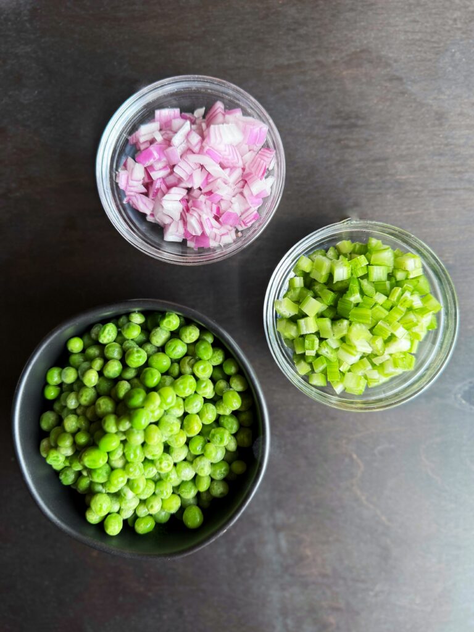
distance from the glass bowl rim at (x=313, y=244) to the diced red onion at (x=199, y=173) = 2.6 in
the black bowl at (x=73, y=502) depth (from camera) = 12.3 in
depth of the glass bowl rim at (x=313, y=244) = 13.3 in
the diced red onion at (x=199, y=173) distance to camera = 12.7 in
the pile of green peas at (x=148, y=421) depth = 11.3 in
